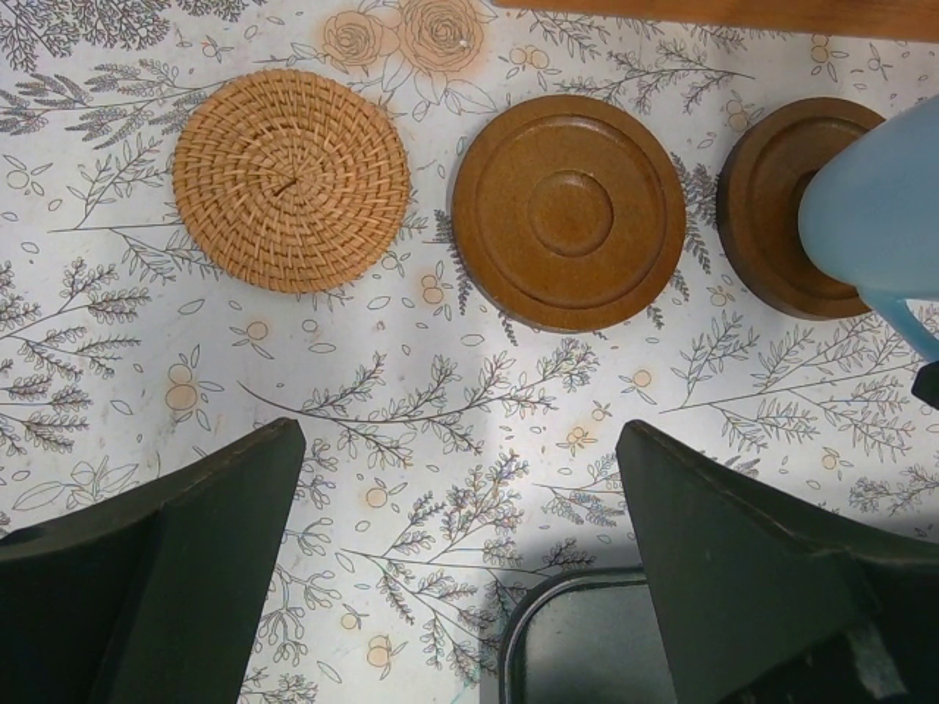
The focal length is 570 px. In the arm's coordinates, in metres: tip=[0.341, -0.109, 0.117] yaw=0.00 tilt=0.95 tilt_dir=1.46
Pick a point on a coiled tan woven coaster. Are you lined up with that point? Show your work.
Coiled tan woven coaster: pixel (291, 184)
Going straight down, the gripper lands at: (426, 417)
Offset right in the image ≈ -0.060 m
Offset up in the image ≈ 0.101 m
Image right, in the arm's axes = (cos(yaw), sin(yaw)) = (cos(0.00), sin(0.00)) = (1.000, 0.000)
Image up, in the arm's axes = (-sin(yaw), cos(yaw)) = (0.000, 1.000)
Move = offset right × image right + offset up × image up = -0.060 × (1.000, 0.000) + 0.101 × (0.000, 1.000) = (-0.060, 0.101) m
Target = tip + move = (0.341, -0.109) + (-0.060, 0.101) = (0.281, -0.008) m
Distance to move = √((-0.060)² + 0.101²) = 0.117 m
Lined up (within 0.02 m)? 0.117 ≥ 0.02, so no
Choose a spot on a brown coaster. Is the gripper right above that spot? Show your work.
Brown coaster: pixel (568, 204)
Going straight down, the gripper lands at: (426, 417)
Offset right in the image ≈ 0.064 m
Offset up in the image ≈ 0.097 m
Image right, in the arm's axes = (cos(yaw), sin(yaw)) = (cos(0.00), sin(0.00)) = (1.000, 0.000)
Image up, in the arm's axes = (-sin(yaw), cos(yaw)) = (0.000, 1.000)
Move = offset right × image right + offset up × image up = 0.064 × (1.000, 0.000) + 0.097 × (0.000, 1.000) = (0.064, 0.097) m
Target = tip + move = (0.341, -0.109) + (0.064, 0.097) = (0.405, -0.012) m
Distance to move = √(0.064² + 0.097²) = 0.116 m
Lined up (within 0.02 m)? 0.116 ≥ 0.02, so no
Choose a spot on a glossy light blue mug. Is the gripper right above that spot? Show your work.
Glossy light blue mug: pixel (869, 209)
Going straight down, the gripper lands at: (426, 417)
Offset right in the image ≈ 0.166 m
Offset up in the image ≈ 0.081 m
Image right, in the arm's axes = (cos(yaw), sin(yaw)) = (cos(0.00), sin(0.00)) = (1.000, 0.000)
Image up, in the arm's axes = (-sin(yaw), cos(yaw)) = (0.000, 1.000)
Move = offset right × image right + offset up × image up = 0.166 × (1.000, 0.000) + 0.081 × (0.000, 1.000) = (0.166, 0.081) m
Target = tip + move = (0.341, -0.109) + (0.166, 0.081) = (0.507, -0.028) m
Distance to move = √(0.166² + 0.081²) = 0.185 m
Lined up (within 0.02 m)? 0.185 ≥ 0.02, so no
